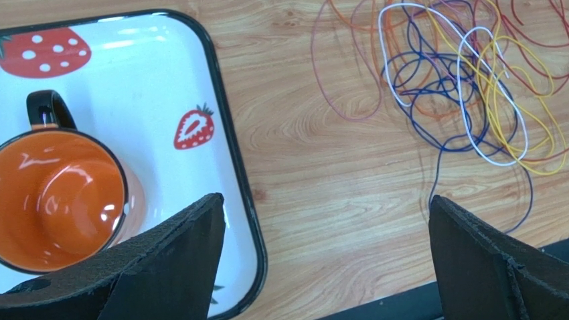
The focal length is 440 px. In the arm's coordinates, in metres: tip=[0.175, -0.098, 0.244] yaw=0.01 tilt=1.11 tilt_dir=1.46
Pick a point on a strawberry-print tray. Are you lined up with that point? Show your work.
Strawberry-print tray: at (226, 137)
Spot straight below the gripper: (263, 230)
Gap right in the picture ≈ -0.035 m
Gap up in the picture ≈ 0.076 m
Picture right, in the arm's axes = (cos(yaw), sin(yaw)) = (cos(0.01), sin(0.01)) = (1.000, 0.010)
Picture up, in the arm's axes = (-sin(yaw), cos(yaw)) = (-0.010, 1.000)
Move = gap right × picture right + gap up × picture up = -0.035 × (1.000, 0.010) + 0.076 × (-0.010, 1.000) = (-0.036, 0.076) m
Goal = tip + move = (0.175, -0.098) + (-0.036, 0.076) = (0.139, -0.022) m
Length of the move = √((-0.036)² + 0.076²) = 0.084 m
Lined up (within 0.02 m)? 0.084 ≥ 0.02, so no
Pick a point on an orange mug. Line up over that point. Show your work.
Orange mug: at (45, 197)
Spot straight below the gripper: (263, 230)
Gap right in the picture ≈ -0.167 m
Gap up in the picture ≈ 0.020 m
Picture right, in the arm's axes = (cos(yaw), sin(yaw)) = (cos(0.01), sin(0.01)) = (1.000, 0.010)
Picture up, in the arm's axes = (-sin(yaw), cos(yaw)) = (-0.010, 1.000)
Move = gap right × picture right + gap up × picture up = -0.167 × (1.000, 0.010) + 0.020 × (-0.010, 1.000) = (-0.167, 0.018) m
Goal = tip + move = (0.175, -0.098) + (-0.167, 0.018) = (0.008, -0.080) m
Length of the move = √((-0.167)² + 0.018²) = 0.168 m
Lined up before moving (within 0.02 m)? 0.168 ≥ 0.02, so no
